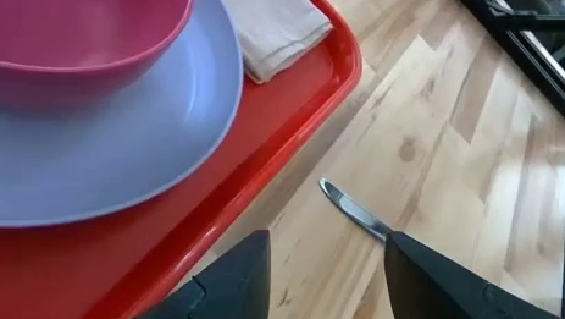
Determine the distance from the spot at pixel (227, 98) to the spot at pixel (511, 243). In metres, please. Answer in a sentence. The distance of the spot at pixel (227, 98) from the spot at pixel (511, 243) is about 0.353m.
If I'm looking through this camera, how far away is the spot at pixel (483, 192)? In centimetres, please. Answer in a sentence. The z-distance from the camera to the spot at pixel (483, 192) is 43.9cm.
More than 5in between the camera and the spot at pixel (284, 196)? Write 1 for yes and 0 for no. 1
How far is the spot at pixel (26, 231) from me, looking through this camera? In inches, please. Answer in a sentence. The range from the camera to the spot at pixel (26, 231) is 7.9in.
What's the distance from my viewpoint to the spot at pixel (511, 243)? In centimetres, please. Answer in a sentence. The distance from the camera to the spot at pixel (511, 243) is 41.9cm.
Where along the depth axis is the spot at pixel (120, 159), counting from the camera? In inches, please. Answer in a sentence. From the viewpoint of this photo, the spot at pixel (120, 159) is 9.0in away.
